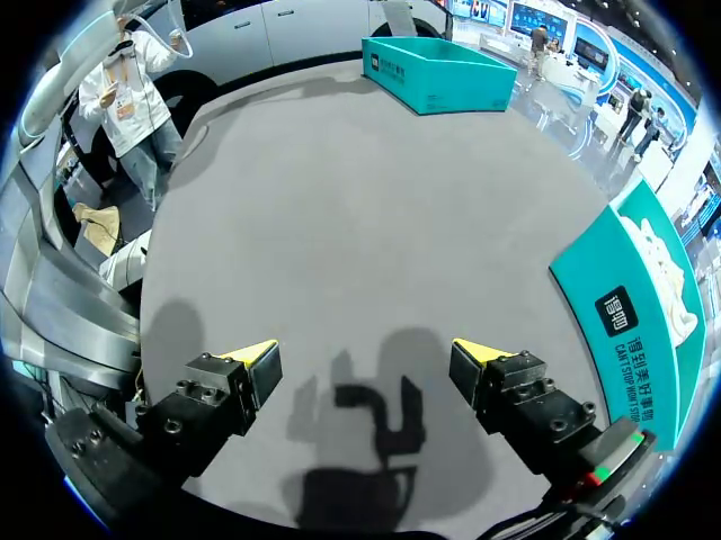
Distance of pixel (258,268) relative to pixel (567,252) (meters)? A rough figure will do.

0.40 meters

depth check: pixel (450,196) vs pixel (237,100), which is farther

pixel (237,100)

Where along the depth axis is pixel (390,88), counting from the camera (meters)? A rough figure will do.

0.51 meters

